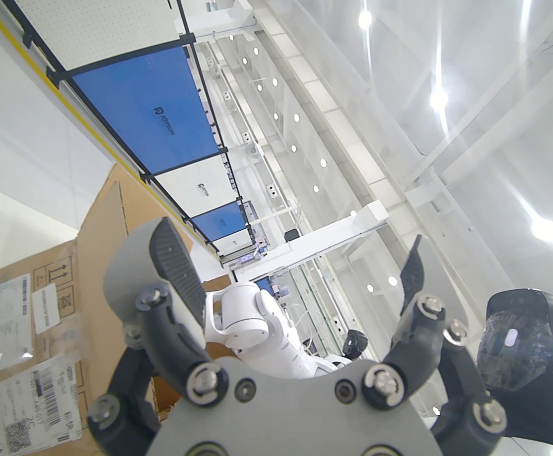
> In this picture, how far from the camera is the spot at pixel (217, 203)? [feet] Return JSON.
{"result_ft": 14.1}
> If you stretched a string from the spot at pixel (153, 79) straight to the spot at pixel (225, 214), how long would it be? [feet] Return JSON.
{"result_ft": 8.8}
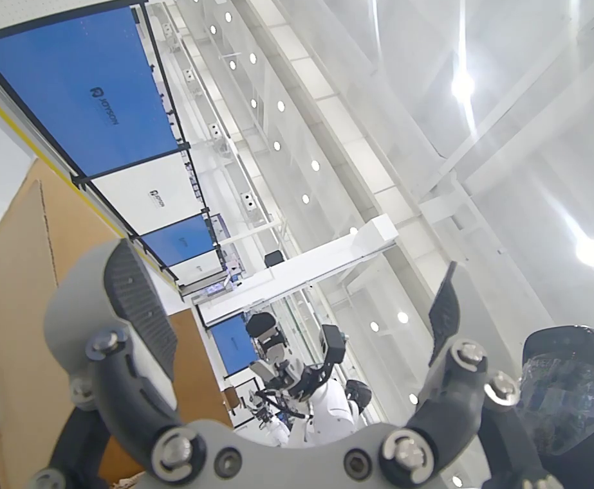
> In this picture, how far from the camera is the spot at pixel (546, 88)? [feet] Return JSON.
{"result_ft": 12.5}
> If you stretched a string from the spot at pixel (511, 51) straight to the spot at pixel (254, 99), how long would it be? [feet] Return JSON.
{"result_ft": 21.6}
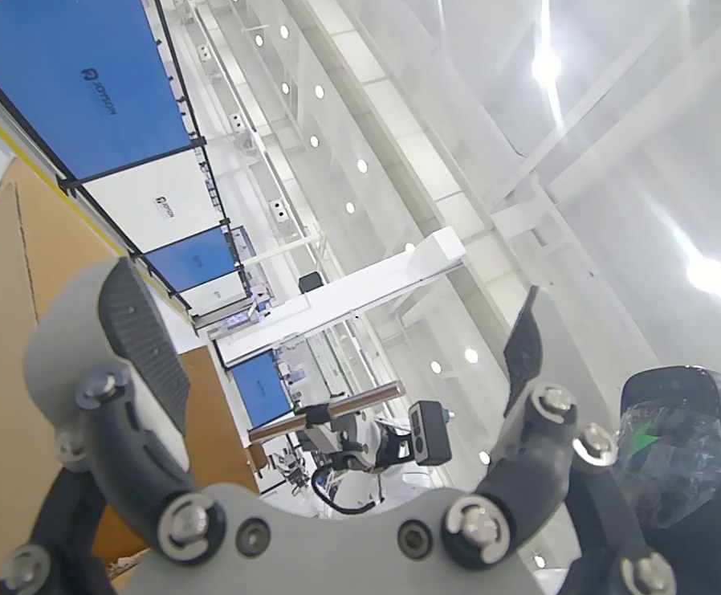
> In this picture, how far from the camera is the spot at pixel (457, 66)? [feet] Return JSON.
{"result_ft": 18.0}
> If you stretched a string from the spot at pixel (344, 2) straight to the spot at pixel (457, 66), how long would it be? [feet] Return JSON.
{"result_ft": 9.2}
